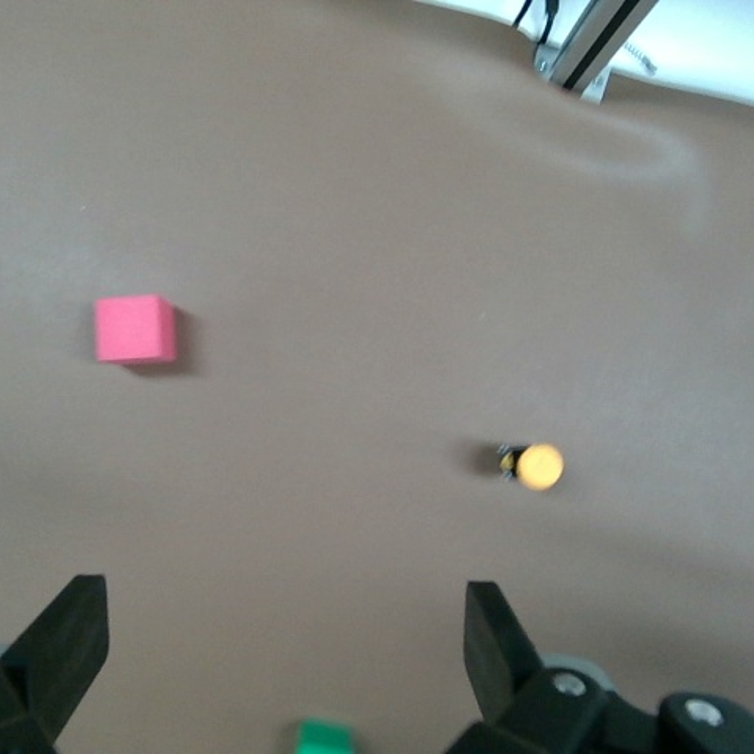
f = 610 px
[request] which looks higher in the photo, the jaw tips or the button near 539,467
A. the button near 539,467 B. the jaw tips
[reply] A
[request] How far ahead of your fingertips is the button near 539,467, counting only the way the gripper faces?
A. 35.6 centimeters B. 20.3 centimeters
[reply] A
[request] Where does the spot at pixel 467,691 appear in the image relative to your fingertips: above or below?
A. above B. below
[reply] B
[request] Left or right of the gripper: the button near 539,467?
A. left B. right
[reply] B
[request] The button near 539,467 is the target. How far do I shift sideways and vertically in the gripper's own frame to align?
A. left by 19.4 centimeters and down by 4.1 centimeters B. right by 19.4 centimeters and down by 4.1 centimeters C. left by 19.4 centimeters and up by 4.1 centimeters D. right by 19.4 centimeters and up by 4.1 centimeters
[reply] B
